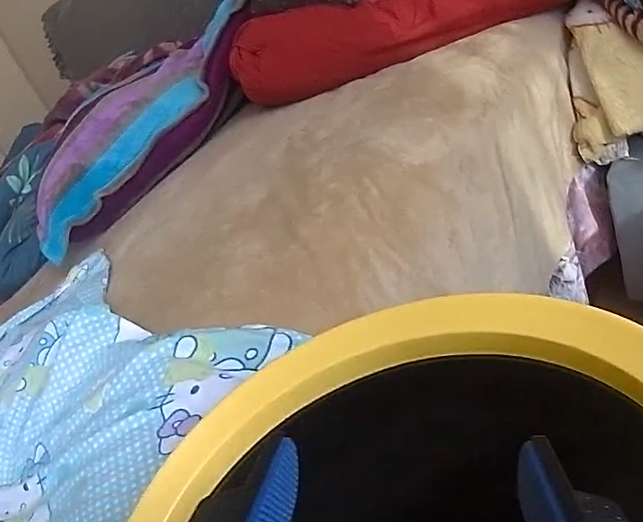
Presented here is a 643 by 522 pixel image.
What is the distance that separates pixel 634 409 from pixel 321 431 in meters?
0.15

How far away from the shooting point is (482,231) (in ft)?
1.59

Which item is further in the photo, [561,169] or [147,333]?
[561,169]

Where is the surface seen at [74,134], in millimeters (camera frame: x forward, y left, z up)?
(829, 414, 214)

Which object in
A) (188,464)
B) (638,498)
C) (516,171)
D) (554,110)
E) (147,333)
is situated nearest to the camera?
(638,498)

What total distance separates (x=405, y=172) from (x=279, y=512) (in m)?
0.39

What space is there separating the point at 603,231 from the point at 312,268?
476 mm

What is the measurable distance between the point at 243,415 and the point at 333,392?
1.76 inches

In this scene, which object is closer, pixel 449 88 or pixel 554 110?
pixel 449 88

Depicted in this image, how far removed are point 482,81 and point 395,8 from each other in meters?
0.20

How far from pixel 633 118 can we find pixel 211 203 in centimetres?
50.1

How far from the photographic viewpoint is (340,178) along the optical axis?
1.577 ft

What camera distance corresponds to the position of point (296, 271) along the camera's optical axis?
0.41m

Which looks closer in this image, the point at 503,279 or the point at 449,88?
the point at 503,279

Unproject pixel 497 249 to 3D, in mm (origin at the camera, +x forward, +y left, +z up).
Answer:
(497, -164, 12)

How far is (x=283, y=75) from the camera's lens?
75.5cm

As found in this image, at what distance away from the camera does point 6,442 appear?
41.5 centimetres

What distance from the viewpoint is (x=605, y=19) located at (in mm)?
572

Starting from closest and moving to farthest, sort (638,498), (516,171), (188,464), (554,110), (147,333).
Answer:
(638,498), (188,464), (147,333), (516,171), (554,110)

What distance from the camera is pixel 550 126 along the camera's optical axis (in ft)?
1.99

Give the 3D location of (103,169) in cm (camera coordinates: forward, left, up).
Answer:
(78.2, 33.4, 14.3)

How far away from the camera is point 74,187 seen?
766mm

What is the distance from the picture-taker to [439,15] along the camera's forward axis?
64.4 centimetres
